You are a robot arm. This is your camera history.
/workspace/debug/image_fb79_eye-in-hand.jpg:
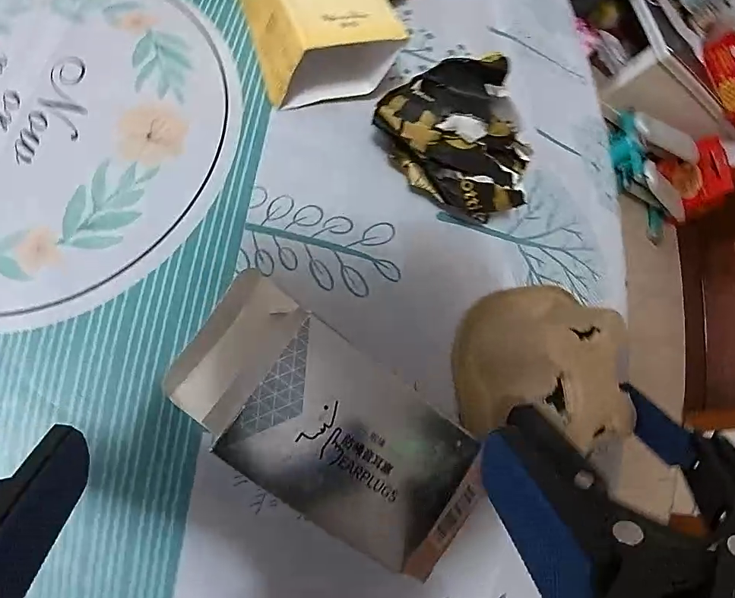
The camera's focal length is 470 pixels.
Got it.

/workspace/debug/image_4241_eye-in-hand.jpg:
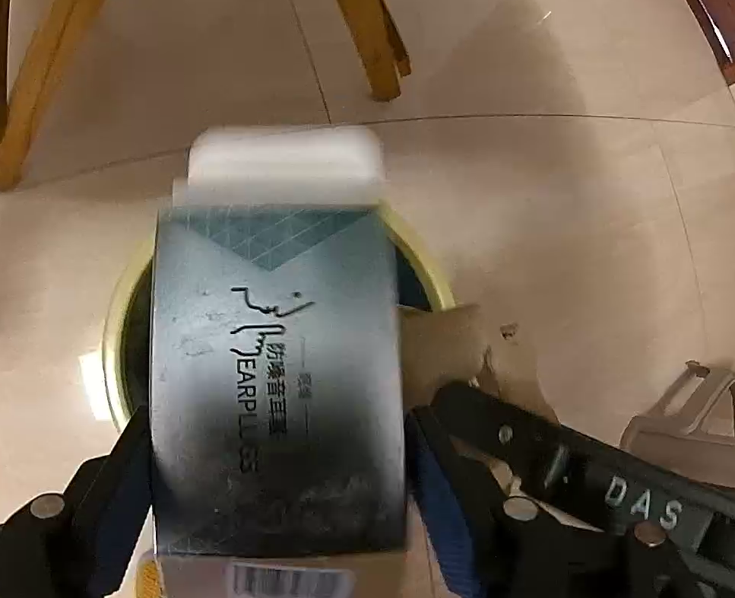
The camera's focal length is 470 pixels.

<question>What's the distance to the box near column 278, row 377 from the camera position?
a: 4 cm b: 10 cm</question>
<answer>b: 10 cm</answer>
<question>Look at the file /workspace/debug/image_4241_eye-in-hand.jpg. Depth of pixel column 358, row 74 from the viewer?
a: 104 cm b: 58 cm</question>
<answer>b: 58 cm</answer>
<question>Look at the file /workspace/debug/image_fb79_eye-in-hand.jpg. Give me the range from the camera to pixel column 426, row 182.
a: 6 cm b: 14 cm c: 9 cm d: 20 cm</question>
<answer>d: 20 cm</answer>
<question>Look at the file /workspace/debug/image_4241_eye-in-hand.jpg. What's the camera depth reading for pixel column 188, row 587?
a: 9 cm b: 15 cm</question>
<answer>a: 9 cm</answer>
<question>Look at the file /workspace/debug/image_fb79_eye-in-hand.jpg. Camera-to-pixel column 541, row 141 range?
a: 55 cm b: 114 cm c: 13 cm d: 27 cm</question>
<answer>d: 27 cm</answer>
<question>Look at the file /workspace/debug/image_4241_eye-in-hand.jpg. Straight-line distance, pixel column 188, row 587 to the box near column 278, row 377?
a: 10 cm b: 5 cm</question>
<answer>b: 5 cm</answer>
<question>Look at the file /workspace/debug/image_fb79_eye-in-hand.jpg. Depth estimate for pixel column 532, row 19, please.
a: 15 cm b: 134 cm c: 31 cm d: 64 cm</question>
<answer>c: 31 cm</answer>
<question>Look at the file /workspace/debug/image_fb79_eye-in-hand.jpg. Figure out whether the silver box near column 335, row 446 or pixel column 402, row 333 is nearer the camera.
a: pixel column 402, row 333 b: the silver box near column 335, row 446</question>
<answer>b: the silver box near column 335, row 446</answer>
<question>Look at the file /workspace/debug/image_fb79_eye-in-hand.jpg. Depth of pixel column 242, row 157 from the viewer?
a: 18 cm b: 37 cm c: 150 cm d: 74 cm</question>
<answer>a: 18 cm</answer>
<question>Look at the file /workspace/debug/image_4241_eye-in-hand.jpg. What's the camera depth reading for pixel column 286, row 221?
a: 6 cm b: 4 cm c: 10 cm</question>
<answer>c: 10 cm</answer>
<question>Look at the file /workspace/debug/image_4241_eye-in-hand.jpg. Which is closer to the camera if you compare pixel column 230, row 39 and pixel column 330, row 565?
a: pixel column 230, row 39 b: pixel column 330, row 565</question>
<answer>b: pixel column 330, row 565</answer>
